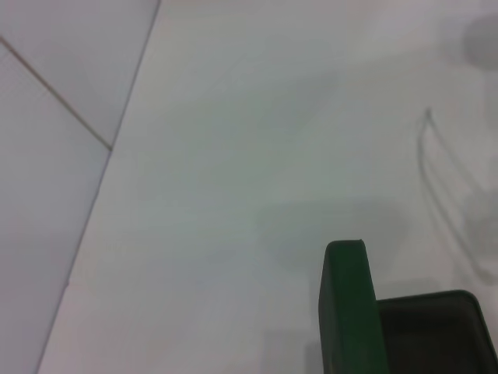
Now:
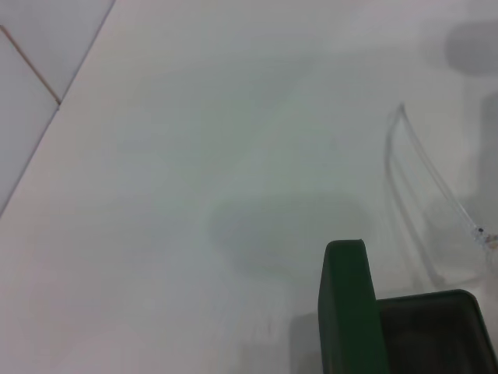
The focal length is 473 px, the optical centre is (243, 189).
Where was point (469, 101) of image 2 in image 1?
[491, 97]
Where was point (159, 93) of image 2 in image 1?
[198, 127]
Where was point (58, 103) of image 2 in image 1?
[110, 149]
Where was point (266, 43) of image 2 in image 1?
[289, 66]
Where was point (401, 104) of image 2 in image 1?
[428, 110]
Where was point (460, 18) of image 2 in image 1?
[472, 16]
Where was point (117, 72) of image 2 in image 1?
[157, 113]
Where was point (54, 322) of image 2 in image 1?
[136, 349]
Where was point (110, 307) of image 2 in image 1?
[183, 329]
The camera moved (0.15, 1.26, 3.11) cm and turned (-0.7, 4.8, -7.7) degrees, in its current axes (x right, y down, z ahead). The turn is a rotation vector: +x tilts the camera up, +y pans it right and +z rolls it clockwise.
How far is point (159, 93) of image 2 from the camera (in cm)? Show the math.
Same point in image 1: (198, 127)
Lens distortion: small
Corrected for the turn = (198, 127) rotated by (0.7, -4.8, 7.7) degrees = (167, 112)
Disparity in y = 112 - 93 = 19 px
Pixels from centre = 112 - 189 = -77 px
Depth = (focal length · move down - pixels from centre · move ahead) / disparity = (473 · 1.26 - (-77) · 3.11) / 19 = (595.98 - (-239.47)) / 19 = 835.45 / 19 = 44.0 cm
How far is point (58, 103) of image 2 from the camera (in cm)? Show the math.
Same point in image 1: (110, 149)
Lens distortion: small
Corrected for the turn = (110, 149) rotated by (0.7, -4.8, 7.7) degrees = (73, 121)
Disparity in y = 121 - 103 = 18 px
Pixels from centre = 121 - 189 = -68 px
Depth = (focal length · move down - pixels from centre · move ahead) / disparity = (473 · 1.26 - (-68) · 3.11) / 18 = (595.98 - (-211.48)) / 18 = 807.46 / 18 = 44.9 cm
